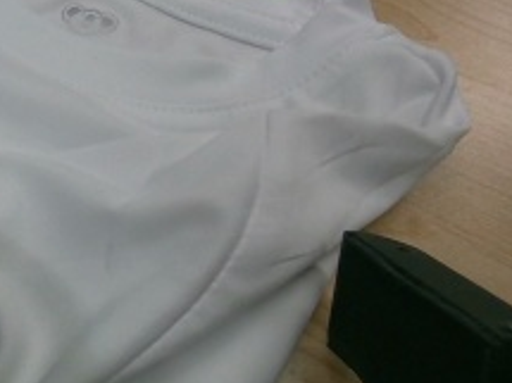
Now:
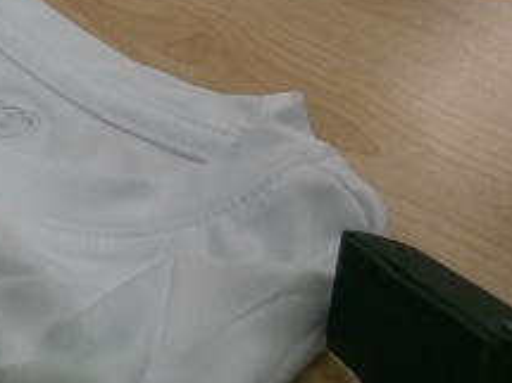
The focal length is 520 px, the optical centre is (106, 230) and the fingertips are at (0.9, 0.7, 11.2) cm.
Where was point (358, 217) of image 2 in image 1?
[429, 77]
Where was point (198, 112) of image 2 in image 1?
[265, 6]
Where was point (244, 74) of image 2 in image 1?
out of view
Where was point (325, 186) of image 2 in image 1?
[392, 55]
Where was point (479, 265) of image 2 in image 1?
out of view
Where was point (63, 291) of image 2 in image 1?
[158, 147]
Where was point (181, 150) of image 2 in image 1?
[251, 40]
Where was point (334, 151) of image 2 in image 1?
[396, 30]
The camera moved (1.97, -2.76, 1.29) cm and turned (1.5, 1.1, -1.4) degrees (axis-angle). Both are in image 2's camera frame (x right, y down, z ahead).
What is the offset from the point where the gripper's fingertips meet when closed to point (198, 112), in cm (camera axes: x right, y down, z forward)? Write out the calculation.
Match in image 1: (265, 6)
Lens distortion: small
Corrected for the turn = (265, 6) rotated by (-1.5, -1.1, 1.4) degrees = (258, 27)
Disparity in y = 27 - 112 = -85 px
Pixels from centre = 27 - 230 = -203 px
Depth = (focal length * move down - pixels from centre * move ahead) / disparity = (520 * (-2.76) - (-203) * 1.29) / (-85) = (-1435.2 - (-261.87)) / (-85) = -1173.33 / (-85) = 13.8 cm
Right of the camera = (x - centre x) * depth / focal length = (198 - 106) * 13.8 / 520 = 2.4 cm
Down from the camera = (y - centre y) * depth / focal length = (112 - 230) * 13.8 / 520 = -3.1 cm
From the fingertips = (right, down, depth) - fingertips = (2.4, -3.1, 13.8) - (0.9, 0.7, 11.2) = (1.5, -3.8, 2.6) cm
Between the fingers? no
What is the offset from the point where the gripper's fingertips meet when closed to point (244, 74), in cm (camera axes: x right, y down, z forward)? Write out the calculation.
Match in image 1: out of view, so can't triangulate
Depth by eye ≈ 14.5 cm
Right of the camera = (x - centre x) * depth / focal length = (244 - 106) * 14.5 / 520 = 3.8 cm
Down from the camera = (y - centre y) * depth / focal length = (74 - 230) * 14.5 / 520 = -4.3 cm
From the fingertips = (right, down, depth) - fingertips = (3.8, -4.3, 14.5) - (0.9, 0.7, 11.2) = (2.9, -5.0, 3.3) cm
Between the fingers? no
